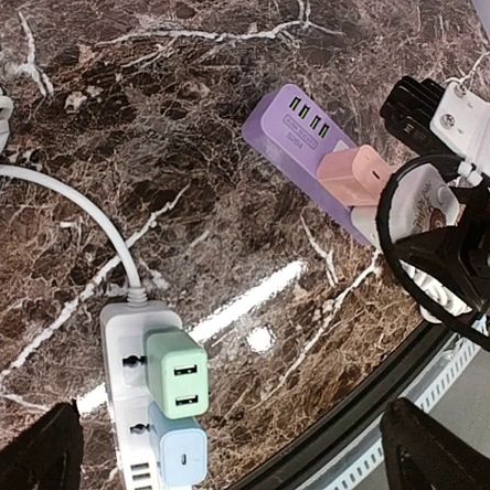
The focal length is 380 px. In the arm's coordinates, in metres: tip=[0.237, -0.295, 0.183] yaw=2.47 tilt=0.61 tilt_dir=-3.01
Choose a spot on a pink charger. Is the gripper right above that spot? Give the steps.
Pink charger: pixel (353, 174)
Spot straight below the gripper: (134, 319)
Gap right in the image ~ 0.134 m
Gap up in the image ~ 0.086 m
Image right, in the arm's axes = (cos(yaw), sin(yaw)) = (cos(2.47), sin(2.47)) = (-0.783, 0.622)
Image up, in the arm's axes = (-sin(yaw), cos(yaw)) = (-0.622, -0.783)
Move = gap right * image right + gap up * image up = 0.134 * (-0.783, 0.622) + 0.086 * (-0.622, -0.783) = (-0.158, 0.016) m
New position = tip + move = (0.237, -0.295) + (-0.158, 0.016) = (0.079, -0.279) m
Distance to move = sqrt((-0.158)**2 + 0.016**2) = 0.159 m
Lined up (within 0.02 m)? 0.159 >= 0.02, so no
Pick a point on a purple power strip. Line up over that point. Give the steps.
Purple power strip: pixel (287, 128)
Spot straight below the gripper: (134, 319)
Gap right in the image ~ 0.110 m
Gap up in the image ~ 0.124 m
Image right, in the arm's axes = (cos(yaw), sin(yaw)) = (cos(2.47), sin(2.47)) = (-0.783, 0.622)
Image up, in the arm's axes = (-sin(yaw), cos(yaw)) = (-0.622, -0.783)
Move = gap right * image right + gap up * image up = 0.110 * (-0.783, 0.622) + 0.124 * (-0.622, -0.783) = (-0.163, -0.029) m
New position = tip + move = (0.237, -0.295) + (-0.163, -0.029) = (0.074, -0.324) m
Distance to move = sqrt((-0.163)**2 + (-0.029)**2) = 0.166 m
Already lined up (within 0.02 m)? 0.166 >= 0.02, so no
